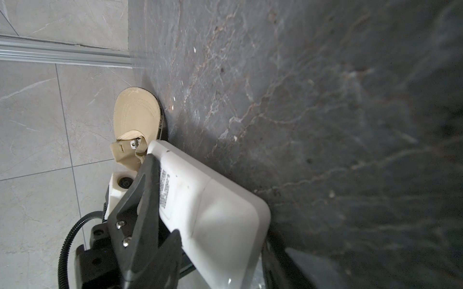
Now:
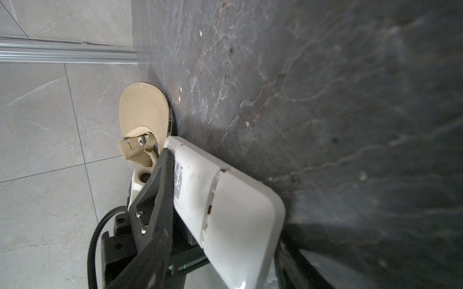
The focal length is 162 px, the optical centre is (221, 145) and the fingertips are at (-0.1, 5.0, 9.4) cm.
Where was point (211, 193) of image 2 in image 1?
[200, 203]
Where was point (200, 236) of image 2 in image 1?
[187, 245]
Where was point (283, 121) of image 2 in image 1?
[266, 139]
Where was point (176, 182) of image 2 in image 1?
[162, 191]
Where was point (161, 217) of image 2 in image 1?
[146, 228]
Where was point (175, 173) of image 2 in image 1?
[161, 181]
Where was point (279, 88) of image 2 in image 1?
[263, 110]
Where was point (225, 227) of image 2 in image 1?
[213, 234]
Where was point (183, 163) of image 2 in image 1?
[170, 171]
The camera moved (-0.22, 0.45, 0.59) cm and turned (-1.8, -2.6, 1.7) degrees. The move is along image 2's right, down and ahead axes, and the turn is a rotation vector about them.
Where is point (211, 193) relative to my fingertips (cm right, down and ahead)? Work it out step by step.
In image 1: (200, 203)
Lens distortion: small
Corrected for the turn = (200, 203) rotated by (1.8, 2.6, -1.7) degrees = (209, 198)
Parallax in y = 198 - 193 = 5 px, too small to triangulate
Depth by eye ≈ 9.8 cm
Right of the camera = (x - centre x) · depth / focal length = (211 - 221) · 9.8 / 162 = -0.6 cm
Down from the camera = (y - centre y) · depth / focal length = (193 - 145) · 9.8 / 162 = 2.9 cm
From the fingertips = (right, down, depth) - fingertips = (-0.6, 2.9, 9.8) - (-0.1, 5.0, 9.4) = (-0.5, -2.1, 0.4) cm
Between the fingers? no
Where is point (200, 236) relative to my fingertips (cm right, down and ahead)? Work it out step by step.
In image 1: (187, 245)
Lens distortion: small
Corrected for the turn = (187, 245) rotated by (1.8, 2.6, -1.7) degrees = (198, 238)
Parallax in x = 198 - 200 = -2 px, too small to triangulate
Depth by eye ≈ 10.5 cm
Right of the camera ≈ -1.4 cm
Down from the camera ≈ 5.6 cm
From the fingertips = (right, down, depth) - fingertips = (-1.4, 5.6, 10.5) - (-0.1, 5.0, 9.4) = (-1.3, 0.6, 1.1) cm
Between the fingers? maybe
